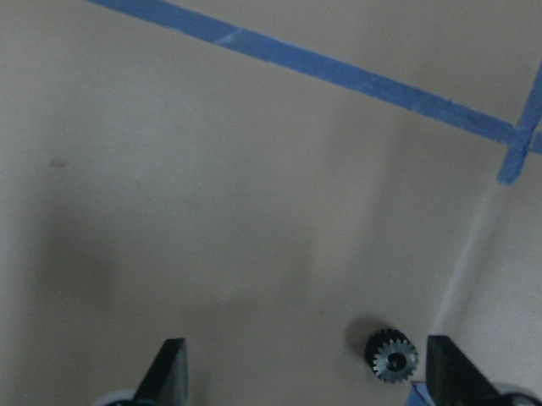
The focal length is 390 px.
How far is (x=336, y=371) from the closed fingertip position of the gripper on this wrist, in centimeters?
3.8

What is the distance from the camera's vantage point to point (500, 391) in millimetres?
193

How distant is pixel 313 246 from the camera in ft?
0.586

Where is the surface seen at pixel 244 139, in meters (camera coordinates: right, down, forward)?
(-0.013, -0.028, 0.171)

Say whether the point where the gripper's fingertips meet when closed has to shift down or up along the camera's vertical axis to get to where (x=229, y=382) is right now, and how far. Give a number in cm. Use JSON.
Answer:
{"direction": "down", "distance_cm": 2.6}

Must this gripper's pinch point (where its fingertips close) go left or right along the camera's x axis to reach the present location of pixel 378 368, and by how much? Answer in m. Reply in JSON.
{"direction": "right", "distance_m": 0.035}

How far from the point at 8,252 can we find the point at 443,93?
8.00 inches

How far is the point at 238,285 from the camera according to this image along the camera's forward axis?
0.179 m

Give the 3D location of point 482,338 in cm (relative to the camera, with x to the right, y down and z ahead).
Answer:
(10.1, 6.5, 19.0)

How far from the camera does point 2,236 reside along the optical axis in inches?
6.67

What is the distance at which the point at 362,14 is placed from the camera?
168 mm

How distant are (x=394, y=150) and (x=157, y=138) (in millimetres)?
104

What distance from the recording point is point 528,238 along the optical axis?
0.607 feet

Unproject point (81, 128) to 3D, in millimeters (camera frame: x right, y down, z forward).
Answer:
(-81, -32, 166)

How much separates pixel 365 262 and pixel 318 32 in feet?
0.341

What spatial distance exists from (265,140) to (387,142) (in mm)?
54

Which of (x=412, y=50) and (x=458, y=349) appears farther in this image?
(x=412, y=50)

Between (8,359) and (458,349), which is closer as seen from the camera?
(458,349)

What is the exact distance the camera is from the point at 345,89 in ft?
0.562

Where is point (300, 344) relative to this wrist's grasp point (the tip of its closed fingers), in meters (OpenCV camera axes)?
(0.000, 0.008, 0.023)

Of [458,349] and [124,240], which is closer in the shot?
[458,349]

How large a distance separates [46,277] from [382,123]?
6.42 inches

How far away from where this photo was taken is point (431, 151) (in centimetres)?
17.7

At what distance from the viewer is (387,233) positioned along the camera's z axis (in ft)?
0.591

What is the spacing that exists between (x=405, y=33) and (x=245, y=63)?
0.232ft
